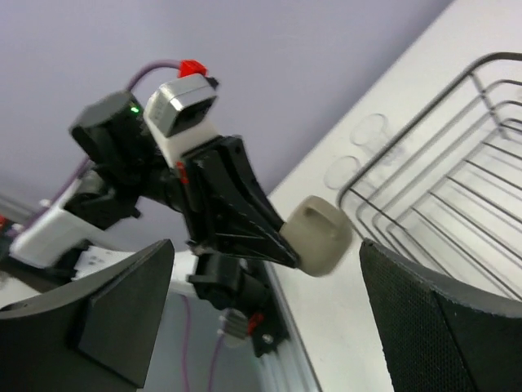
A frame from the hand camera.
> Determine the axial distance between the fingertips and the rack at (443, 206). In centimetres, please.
18.5 centimetres
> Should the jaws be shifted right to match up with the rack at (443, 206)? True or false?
true
